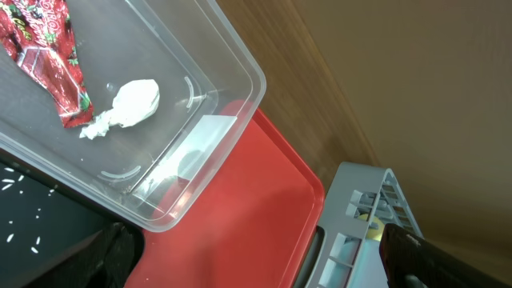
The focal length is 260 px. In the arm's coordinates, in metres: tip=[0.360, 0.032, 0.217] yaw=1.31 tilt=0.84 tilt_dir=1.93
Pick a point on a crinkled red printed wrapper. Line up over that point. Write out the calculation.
Crinkled red printed wrapper: at (36, 31)
Where the gripper would land: (104, 175)
Gap right in the image ≈ -0.055 m
Gap up in the image ≈ 0.125 m
Image right, in the arm's axes = (cos(yaw), sin(yaw)) = (cos(1.31), sin(1.31)) = (0.258, 0.966)
Image up, in the arm's axes = (-sin(yaw), cos(yaw)) = (-0.966, 0.258)
Move = gap right × image right + gap up × image up = -0.055 × (0.258, 0.966) + 0.125 × (-0.966, 0.258) = (-0.135, -0.021) m
New position = tip + move = (0.360, 0.032) + (-0.135, -0.021) = (0.225, 0.011) m
Distance to move = √((-0.135)² + (-0.021)²) = 0.137 m
Already lined up (within 0.02 m)? 0.137 ≥ 0.02, so no
